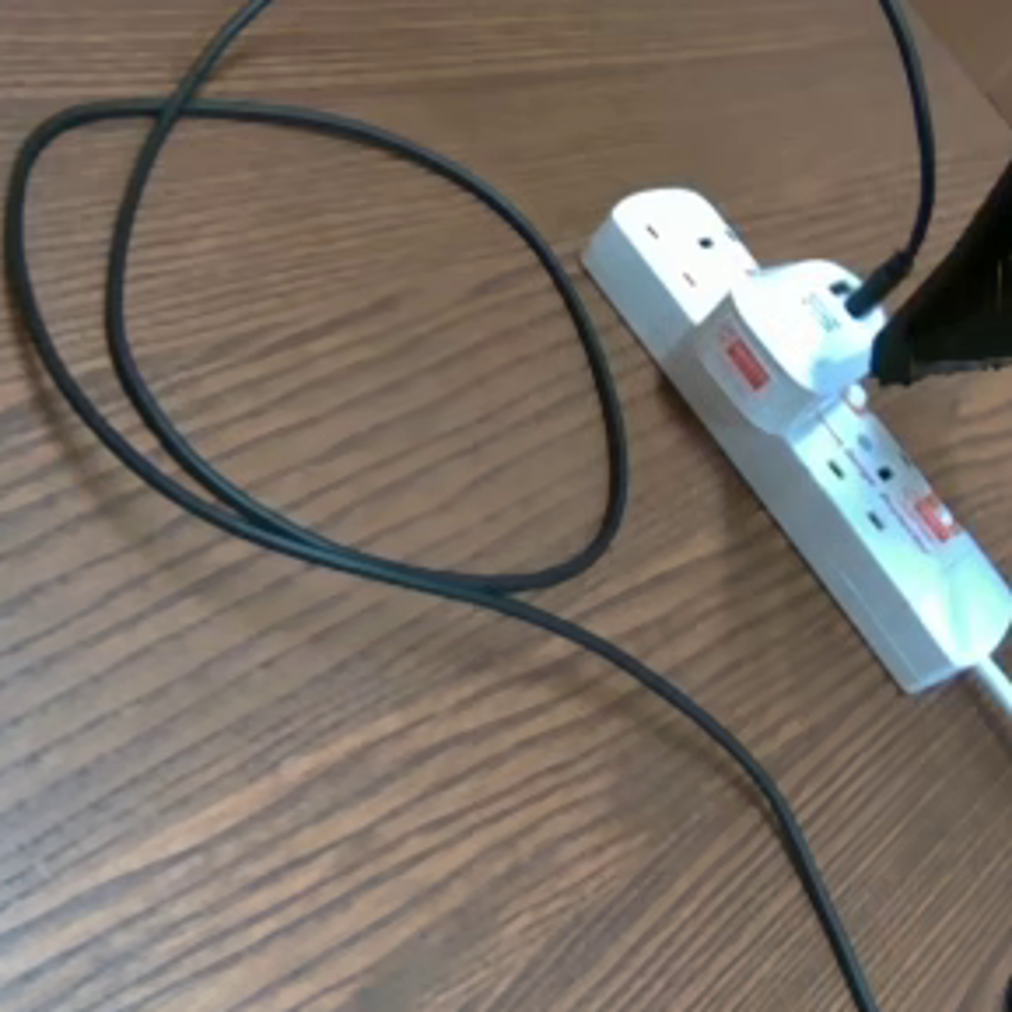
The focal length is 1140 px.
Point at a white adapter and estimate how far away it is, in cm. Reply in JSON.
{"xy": [747, 330], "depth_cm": 36.9}
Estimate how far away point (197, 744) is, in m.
0.271
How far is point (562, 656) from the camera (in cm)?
33.4
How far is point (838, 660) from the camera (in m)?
0.391
